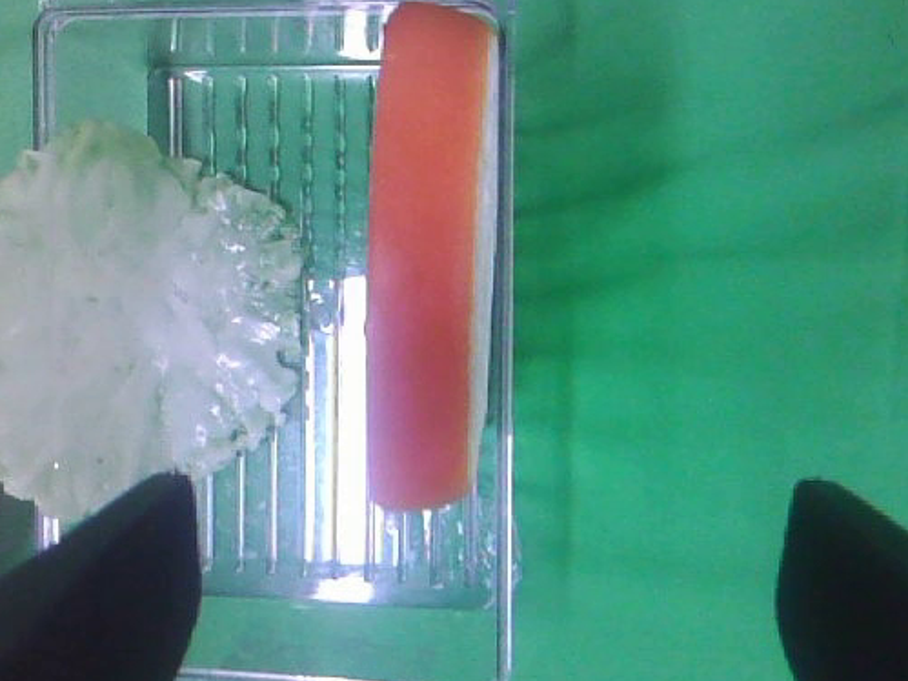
What left-right shift would put the TCP in line with the slice seen at <433, 141>? Answer: 1.0 cm to the left
gripper pushed 9 cm where it points... still short of the slice seen at <433, 141>? (Y/N) Answer: N
Hand frame: the slice seen at <433, 141>'s up/down offset from the tool axis? Answer: 4.2 cm up
